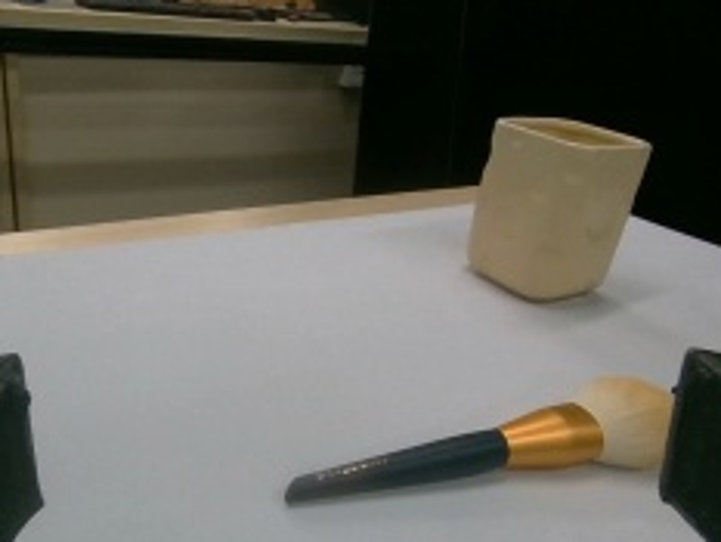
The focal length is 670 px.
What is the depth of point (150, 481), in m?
0.263
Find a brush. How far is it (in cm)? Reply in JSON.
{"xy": [608, 428], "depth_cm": 29.3}
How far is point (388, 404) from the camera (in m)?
0.329
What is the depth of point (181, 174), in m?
1.690
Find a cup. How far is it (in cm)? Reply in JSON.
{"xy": [567, 165], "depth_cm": 41.3}
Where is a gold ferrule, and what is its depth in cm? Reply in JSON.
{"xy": [552, 435], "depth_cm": 29.0}
